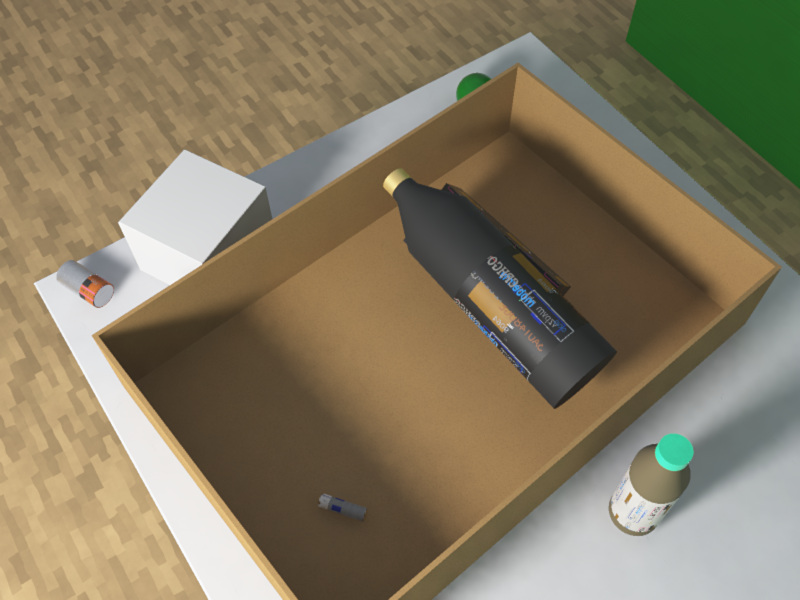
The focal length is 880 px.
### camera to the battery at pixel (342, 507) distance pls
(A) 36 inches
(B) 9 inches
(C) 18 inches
(A)

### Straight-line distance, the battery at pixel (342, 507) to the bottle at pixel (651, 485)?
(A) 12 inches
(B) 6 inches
(A)

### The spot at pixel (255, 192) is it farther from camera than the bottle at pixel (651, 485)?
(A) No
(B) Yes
(B)

